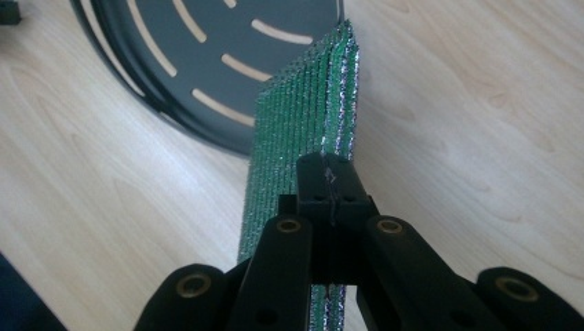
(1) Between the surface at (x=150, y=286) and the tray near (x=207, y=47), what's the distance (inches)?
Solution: Looks like 9 inches.
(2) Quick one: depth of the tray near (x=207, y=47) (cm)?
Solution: Close to 27 centimeters.
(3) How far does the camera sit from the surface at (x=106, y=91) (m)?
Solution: The camera is 0.27 meters from the surface at (x=106, y=91).
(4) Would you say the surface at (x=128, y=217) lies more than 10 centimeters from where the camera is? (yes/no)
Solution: Yes
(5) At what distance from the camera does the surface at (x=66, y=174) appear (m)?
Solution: 0.28 meters, roughly.
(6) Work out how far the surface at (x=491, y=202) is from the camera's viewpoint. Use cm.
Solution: 24 centimeters or so.
